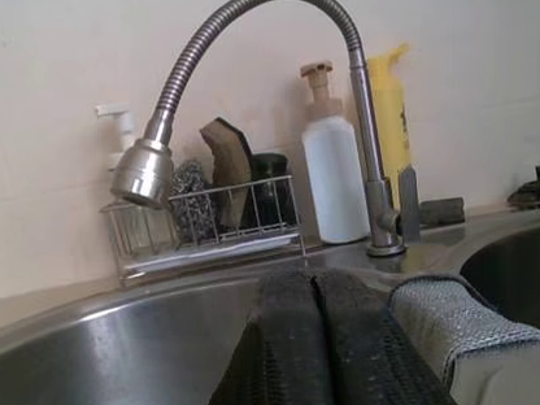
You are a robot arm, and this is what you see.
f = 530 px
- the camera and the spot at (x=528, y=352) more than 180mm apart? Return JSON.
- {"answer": true}
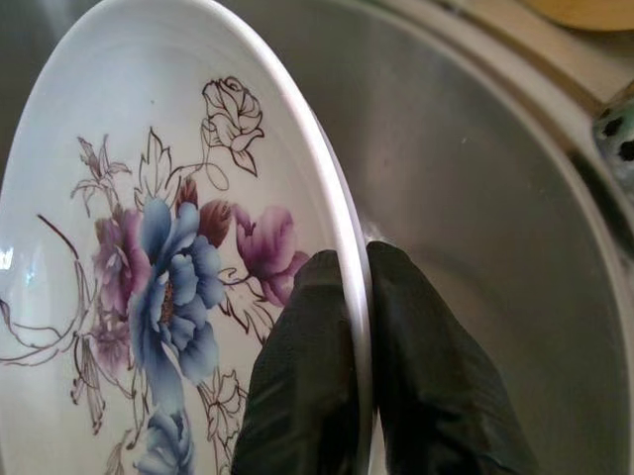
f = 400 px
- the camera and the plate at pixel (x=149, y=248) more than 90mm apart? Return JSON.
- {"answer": true}
